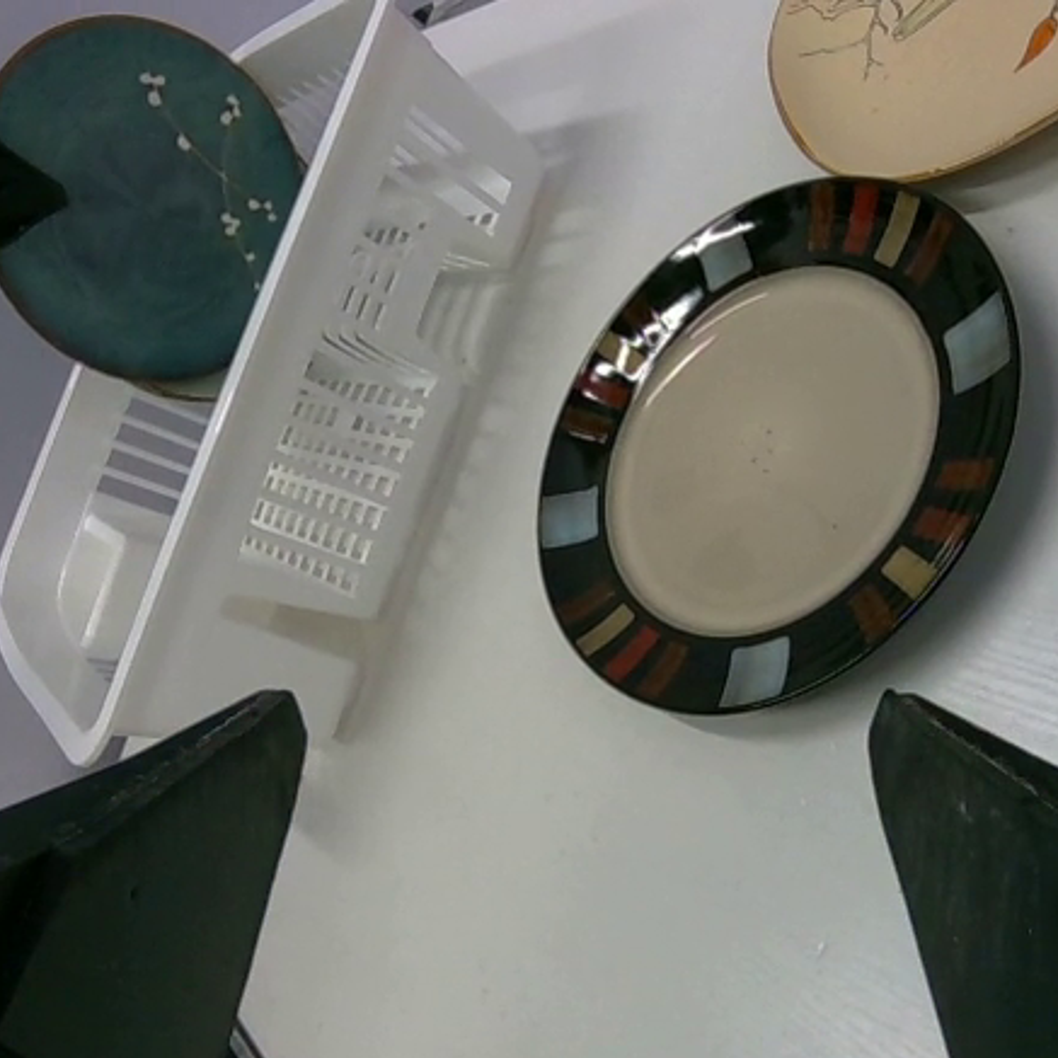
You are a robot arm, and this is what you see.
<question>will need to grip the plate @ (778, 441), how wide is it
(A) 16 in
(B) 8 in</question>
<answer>B</answer>
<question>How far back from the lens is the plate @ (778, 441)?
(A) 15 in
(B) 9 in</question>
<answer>A</answer>
